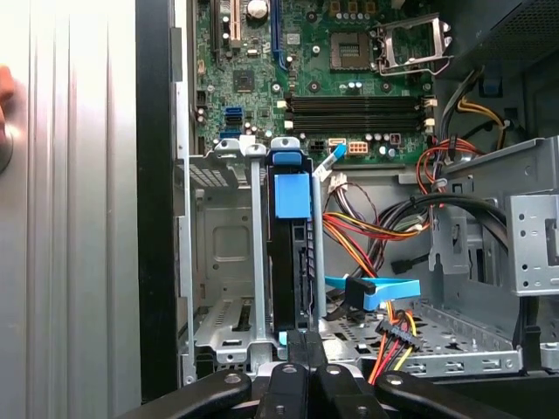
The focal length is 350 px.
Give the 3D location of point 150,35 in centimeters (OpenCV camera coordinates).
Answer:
(-7.1, -9.9, 18.9)

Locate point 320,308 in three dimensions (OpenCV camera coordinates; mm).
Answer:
(26, 59, 214)

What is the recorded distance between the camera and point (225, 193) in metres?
0.357

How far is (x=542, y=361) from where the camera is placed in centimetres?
19.9

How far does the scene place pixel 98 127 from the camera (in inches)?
14.19

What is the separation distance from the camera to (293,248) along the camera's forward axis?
20.9cm

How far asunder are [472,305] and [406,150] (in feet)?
0.528

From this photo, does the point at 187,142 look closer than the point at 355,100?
Yes

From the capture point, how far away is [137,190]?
0.608ft

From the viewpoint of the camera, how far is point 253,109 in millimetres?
350

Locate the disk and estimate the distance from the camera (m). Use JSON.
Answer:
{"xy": [292, 254], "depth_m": 0.209}

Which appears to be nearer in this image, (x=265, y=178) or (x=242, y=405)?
(x=242, y=405)

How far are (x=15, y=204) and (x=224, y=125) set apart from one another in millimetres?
232

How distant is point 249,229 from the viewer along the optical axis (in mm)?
358

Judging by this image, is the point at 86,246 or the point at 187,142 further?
the point at 86,246

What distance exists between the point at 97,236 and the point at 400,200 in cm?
31.9

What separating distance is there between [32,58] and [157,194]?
30.2cm

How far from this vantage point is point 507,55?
324 mm
